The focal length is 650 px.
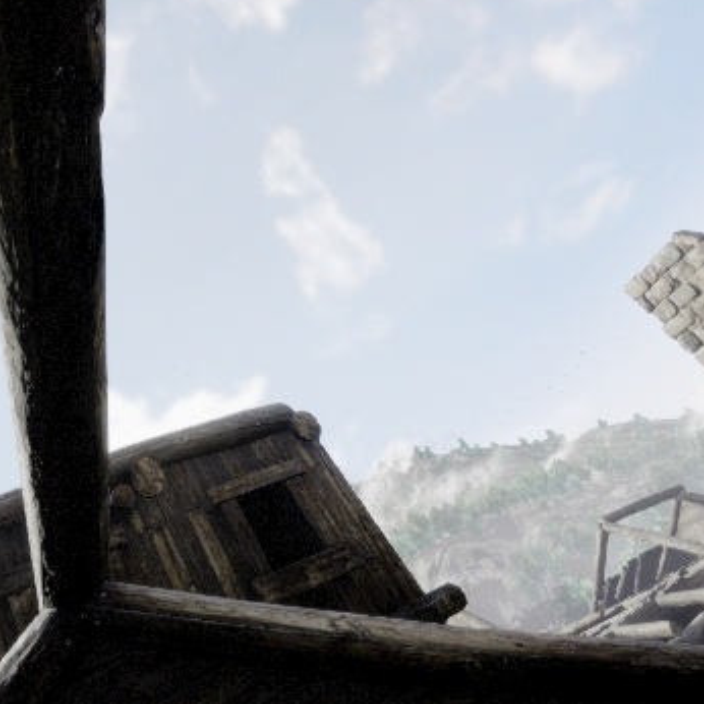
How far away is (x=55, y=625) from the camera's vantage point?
381 cm

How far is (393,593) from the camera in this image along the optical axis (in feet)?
26.3

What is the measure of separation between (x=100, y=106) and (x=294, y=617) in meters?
3.46

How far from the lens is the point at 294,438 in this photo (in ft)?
28.7

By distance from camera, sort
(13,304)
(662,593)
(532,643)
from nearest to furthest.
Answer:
(13,304) < (532,643) < (662,593)

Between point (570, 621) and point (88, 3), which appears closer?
point (88, 3)

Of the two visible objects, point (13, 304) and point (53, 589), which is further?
point (53, 589)

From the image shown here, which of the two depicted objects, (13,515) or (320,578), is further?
(320,578)

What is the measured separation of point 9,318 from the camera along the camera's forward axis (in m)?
2.32

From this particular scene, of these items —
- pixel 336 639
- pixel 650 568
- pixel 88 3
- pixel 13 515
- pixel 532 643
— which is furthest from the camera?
pixel 650 568

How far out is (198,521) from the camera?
7.46 m

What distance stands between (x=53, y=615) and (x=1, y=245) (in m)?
2.69

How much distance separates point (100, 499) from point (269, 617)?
4.73 feet

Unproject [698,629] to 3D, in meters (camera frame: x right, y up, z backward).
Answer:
(10.05, -8.08, -22.75)

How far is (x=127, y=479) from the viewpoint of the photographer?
7393 mm

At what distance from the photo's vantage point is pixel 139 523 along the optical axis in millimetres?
7155

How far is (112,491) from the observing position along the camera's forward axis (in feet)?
23.6

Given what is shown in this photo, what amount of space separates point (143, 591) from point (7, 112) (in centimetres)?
334

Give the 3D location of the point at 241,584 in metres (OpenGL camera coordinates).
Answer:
(-1.25, -2.44, -7.24)

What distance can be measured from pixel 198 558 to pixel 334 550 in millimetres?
1589

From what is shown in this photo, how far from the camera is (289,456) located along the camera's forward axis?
28.0 feet

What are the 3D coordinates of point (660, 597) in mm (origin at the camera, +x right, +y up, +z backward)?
(10129, -8092, -25500)

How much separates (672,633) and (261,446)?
18.9 m
